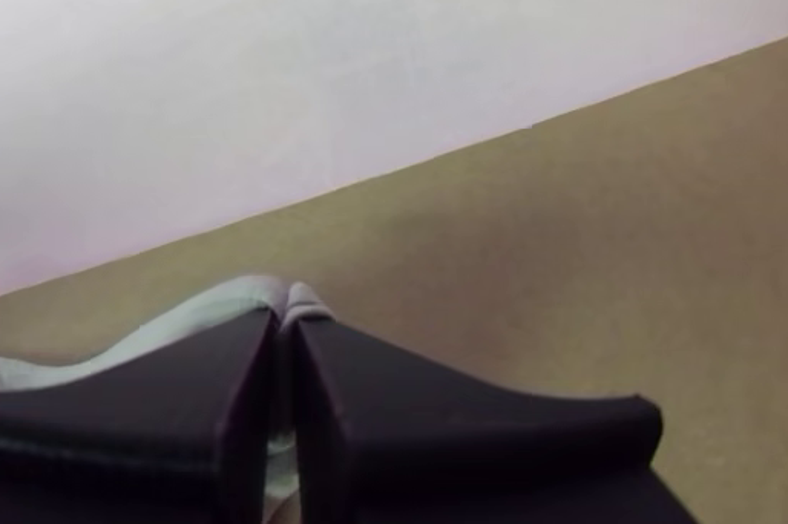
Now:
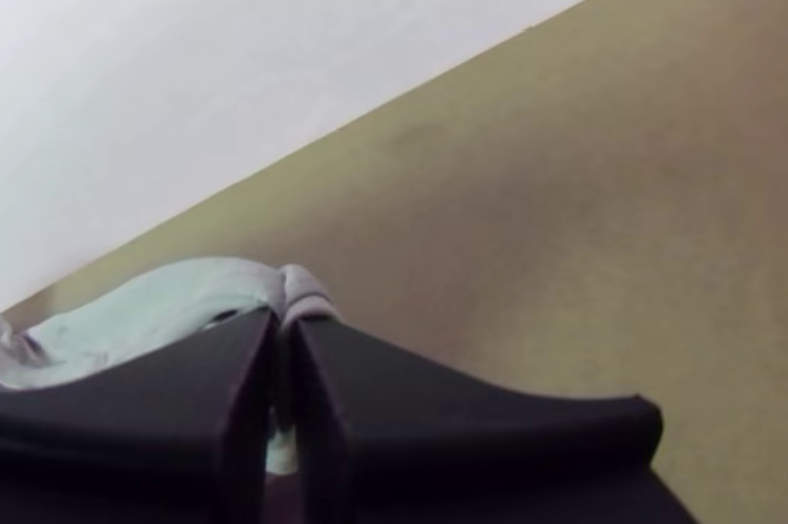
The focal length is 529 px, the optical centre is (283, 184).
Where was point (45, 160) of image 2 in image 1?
[0, 166]
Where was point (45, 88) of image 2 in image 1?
[8, 88]
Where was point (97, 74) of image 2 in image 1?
[67, 83]
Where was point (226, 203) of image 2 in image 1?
[191, 252]
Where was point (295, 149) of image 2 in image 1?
[278, 202]
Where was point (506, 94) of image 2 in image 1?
[531, 188]
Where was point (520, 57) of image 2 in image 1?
[551, 144]
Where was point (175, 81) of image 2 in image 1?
[154, 106]
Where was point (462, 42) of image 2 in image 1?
[487, 112]
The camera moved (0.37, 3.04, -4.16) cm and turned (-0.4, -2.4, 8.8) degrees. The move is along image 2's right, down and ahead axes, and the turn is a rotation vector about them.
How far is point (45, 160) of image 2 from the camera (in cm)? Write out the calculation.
Match in image 1: (0, 166)
Lens distortion: too large to triangulate
Depth ≈ 34.7 cm
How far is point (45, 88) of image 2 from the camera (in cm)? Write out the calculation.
Match in image 1: (8, 88)
Lens distortion: too large to triangulate
Depth ≈ 31.7 cm
